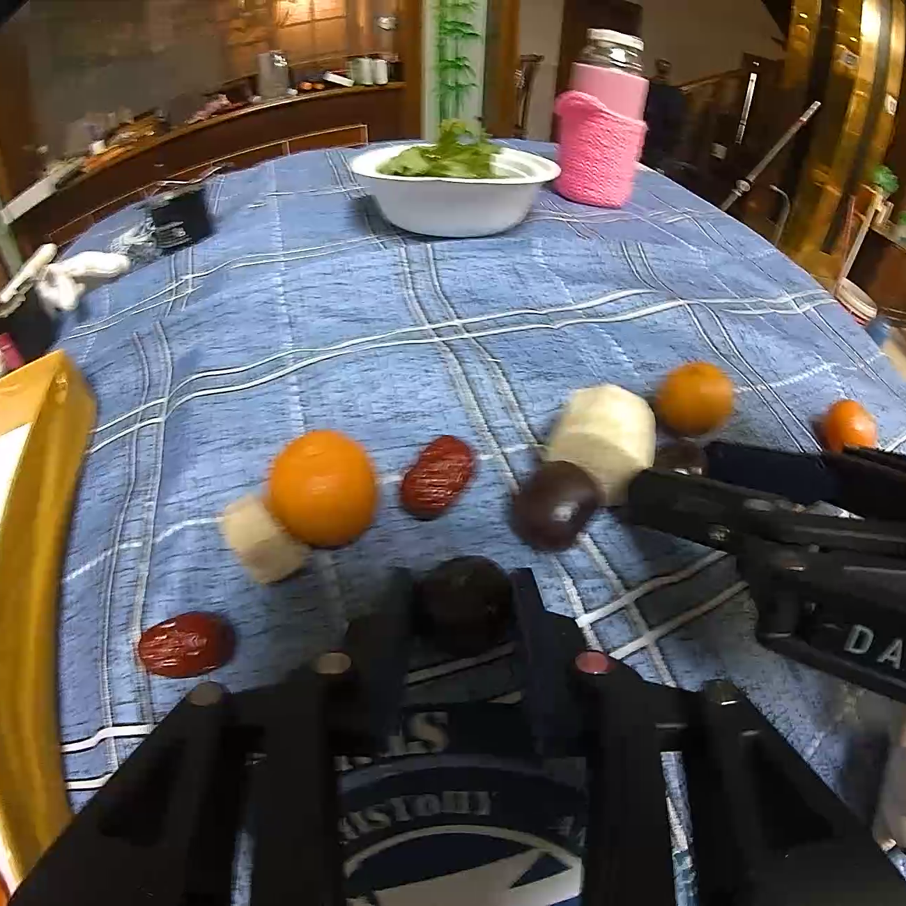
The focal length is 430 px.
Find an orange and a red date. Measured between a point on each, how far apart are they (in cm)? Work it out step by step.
Orange: pixel (323, 476), depth ≈ 11.8 cm
Red date: pixel (439, 476), depth ≈ 13.6 cm
Offset in the image plane ≈ 3.2 cm
Depth offset = 13.6 - 11.8 = 1.8 cm
Total distance = √(offset in the image plane² + depth offset²) = √(3.2² + 1.8²) = 3.7 cm
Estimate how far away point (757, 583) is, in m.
0.069
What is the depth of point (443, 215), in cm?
24.4
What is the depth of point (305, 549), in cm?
12.0
